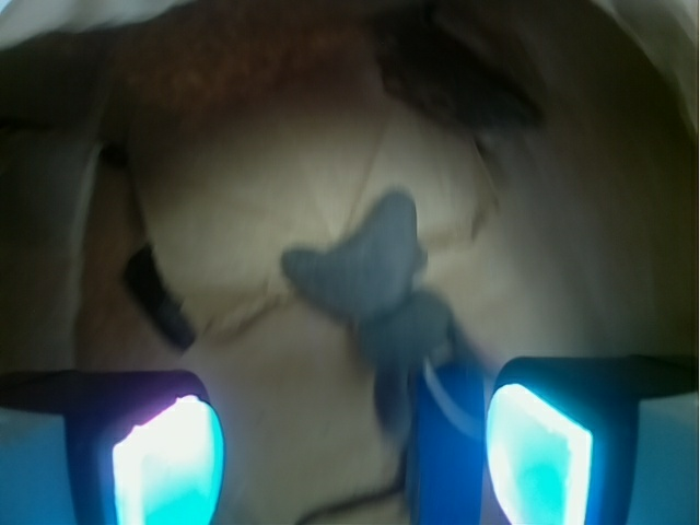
1. What's the camera's distance to the point at (289, 373) (mm)?
155 mm
2. Estimate how far from the lens the point at (388, 496) is. (Unit: mm)
153 mm
3. Depth of the point at (181, 187) from the viewer (mm)?
157 mm
4. Could you estimate how far the point at (214, 305) is from the camera (mm)?
156 mm
5. camera to the point at (210, 381) distance pls
(Unit: mm)
155 mm
